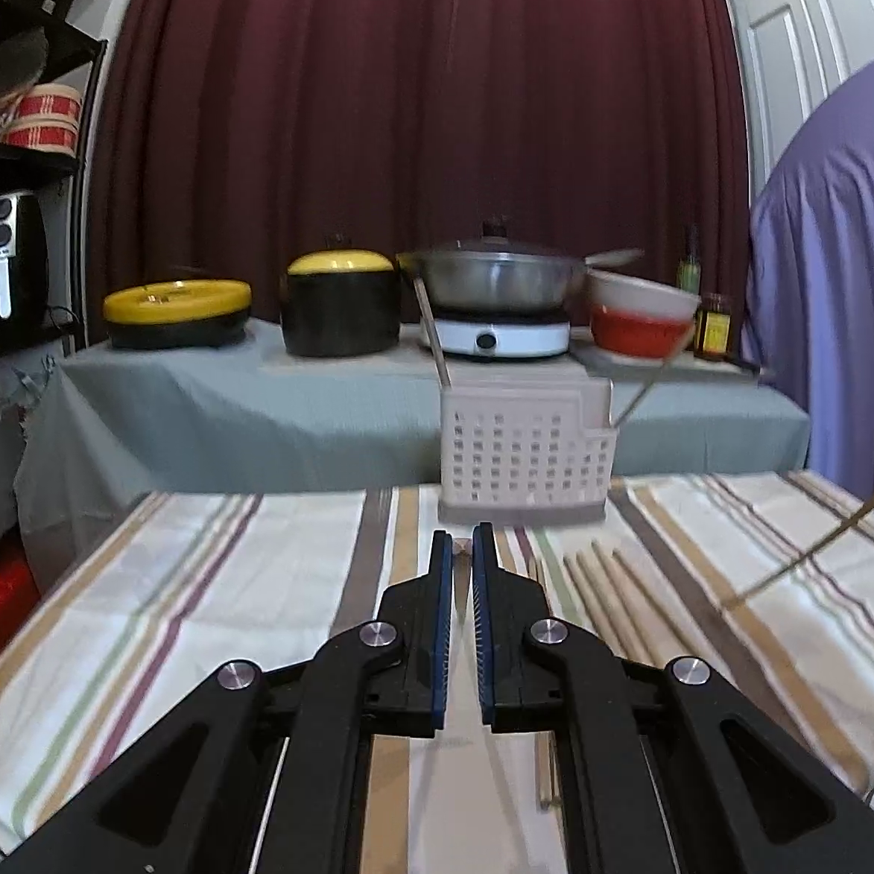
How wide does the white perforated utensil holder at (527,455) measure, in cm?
18.0 centimeters
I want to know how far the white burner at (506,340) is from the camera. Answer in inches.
25.8 inches
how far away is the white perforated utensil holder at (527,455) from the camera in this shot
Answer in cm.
45.1 centimeters
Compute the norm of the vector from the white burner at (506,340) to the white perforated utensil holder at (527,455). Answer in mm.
256 millimeters
